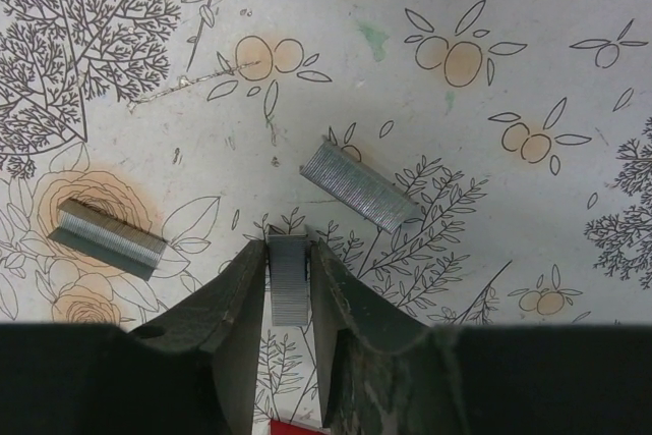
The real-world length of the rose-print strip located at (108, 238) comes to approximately 0.03 meters.
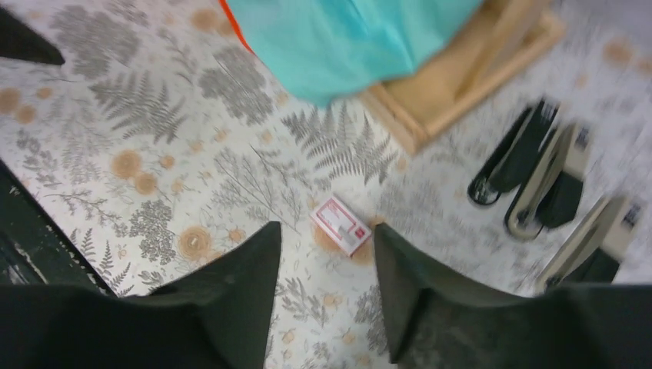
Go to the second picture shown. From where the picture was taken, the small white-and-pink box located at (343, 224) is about 0.39 meters away.
